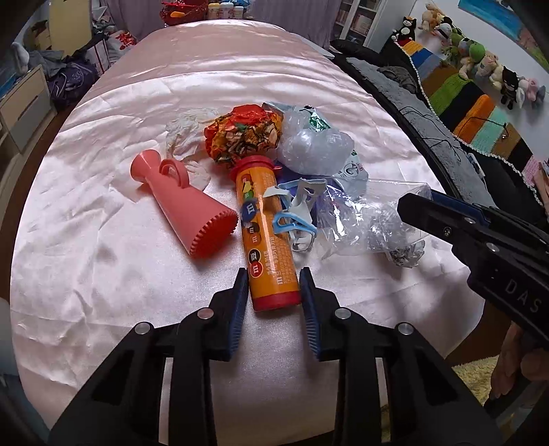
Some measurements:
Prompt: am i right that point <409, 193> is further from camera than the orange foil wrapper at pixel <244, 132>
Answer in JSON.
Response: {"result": false}

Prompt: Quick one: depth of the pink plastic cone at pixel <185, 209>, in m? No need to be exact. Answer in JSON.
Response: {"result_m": 0.11}

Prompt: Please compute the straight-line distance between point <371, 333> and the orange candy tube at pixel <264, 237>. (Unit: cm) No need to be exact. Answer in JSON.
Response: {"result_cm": 8}

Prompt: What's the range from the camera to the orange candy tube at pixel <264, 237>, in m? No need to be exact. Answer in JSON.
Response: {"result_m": 0.12}

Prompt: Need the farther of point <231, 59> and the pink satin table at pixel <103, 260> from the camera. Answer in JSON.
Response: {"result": "point <231, 59>"}

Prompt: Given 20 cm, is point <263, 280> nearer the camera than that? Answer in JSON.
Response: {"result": true}

